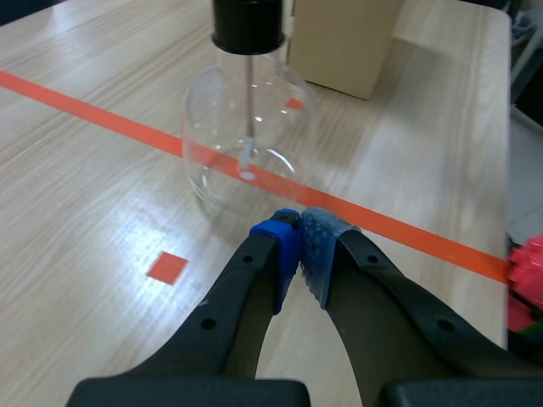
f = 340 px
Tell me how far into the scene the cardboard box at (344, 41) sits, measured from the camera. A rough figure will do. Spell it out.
three hundred twenty-one millimetres

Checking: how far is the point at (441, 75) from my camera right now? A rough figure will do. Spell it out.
three hundred ninety-seven millimetres

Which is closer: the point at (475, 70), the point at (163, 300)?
the point at (163, 300)

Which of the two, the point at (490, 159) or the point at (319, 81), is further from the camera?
the point at (319, 81)

